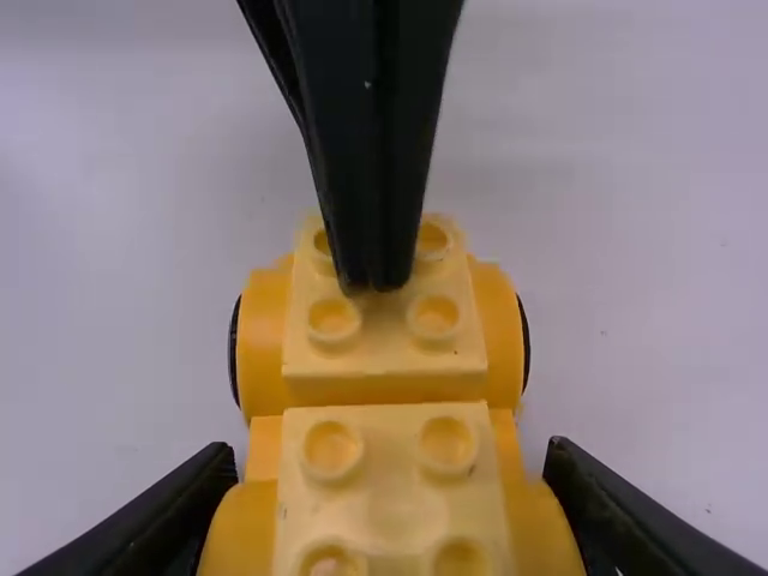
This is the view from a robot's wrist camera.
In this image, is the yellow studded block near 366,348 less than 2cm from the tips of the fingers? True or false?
false
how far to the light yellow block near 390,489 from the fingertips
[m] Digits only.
0.030
